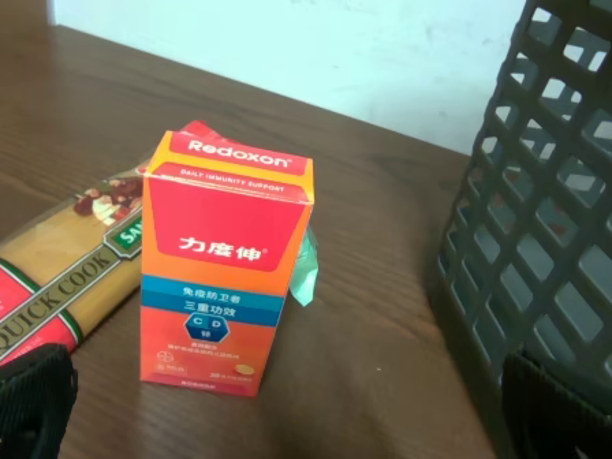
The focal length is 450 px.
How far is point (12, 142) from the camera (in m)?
0.415
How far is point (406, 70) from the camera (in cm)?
56.9
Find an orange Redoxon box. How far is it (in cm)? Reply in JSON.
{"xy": [226, 190], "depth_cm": 17.5}
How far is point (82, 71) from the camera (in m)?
0.566
